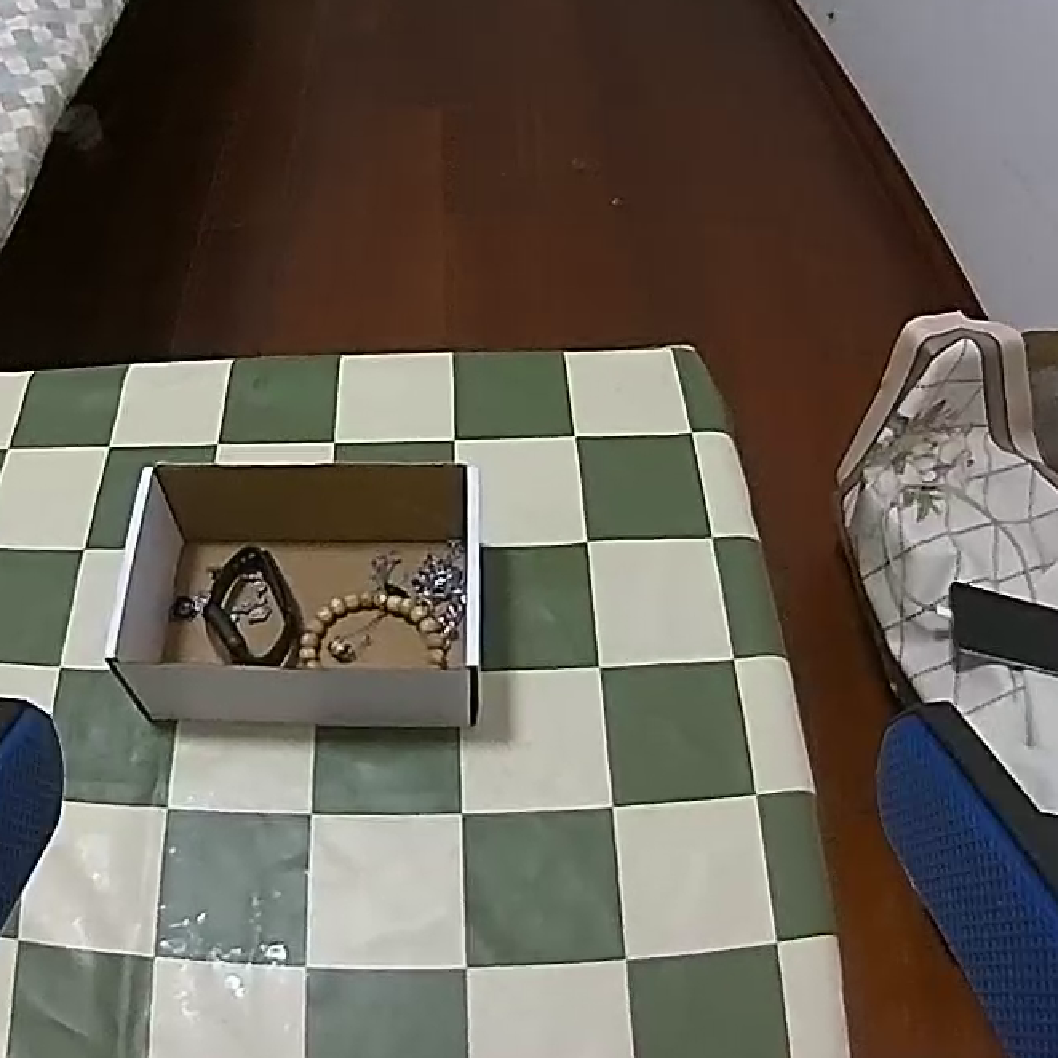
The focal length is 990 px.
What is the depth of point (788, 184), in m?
1.571
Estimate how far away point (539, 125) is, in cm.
166.5
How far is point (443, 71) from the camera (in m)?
1.784
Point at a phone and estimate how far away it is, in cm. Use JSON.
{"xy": [994, 628], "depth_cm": 79.5}
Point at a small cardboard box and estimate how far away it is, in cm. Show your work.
Position in the image: (318, 521)
Edges: (292, 723), (298, 465)
Apparent size = sqrt((298 - 292)^2 + (723 - 465)^2) = 258 px
True size ≈ 14.1 cm
Depth = focal length * true size / apparent size = 990 * 14.1 / 258 = 54.1 cm
